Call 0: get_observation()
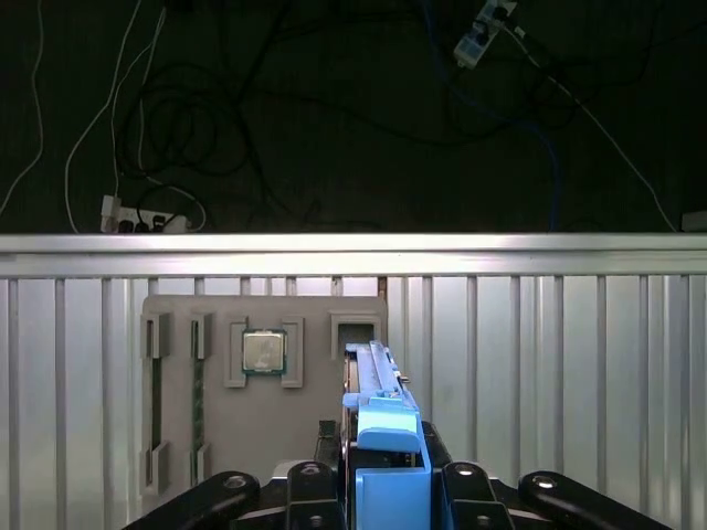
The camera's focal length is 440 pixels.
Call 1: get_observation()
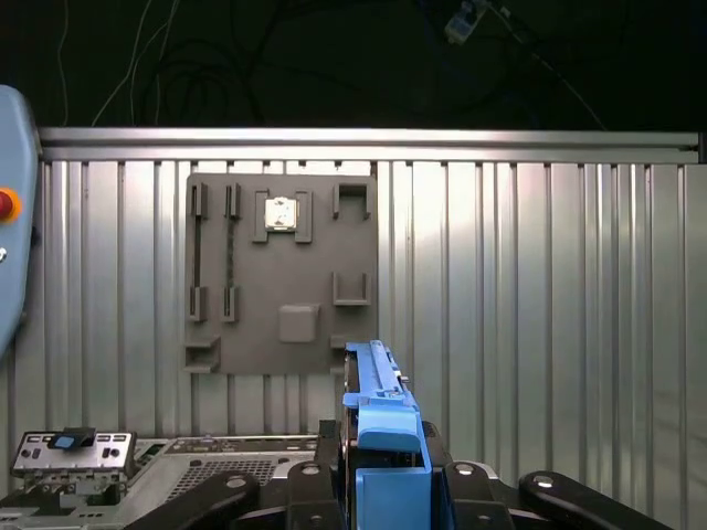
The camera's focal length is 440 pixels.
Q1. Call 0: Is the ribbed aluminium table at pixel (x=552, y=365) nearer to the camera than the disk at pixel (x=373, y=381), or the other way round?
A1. The disk

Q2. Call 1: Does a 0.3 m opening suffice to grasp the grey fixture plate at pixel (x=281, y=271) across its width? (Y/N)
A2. Y

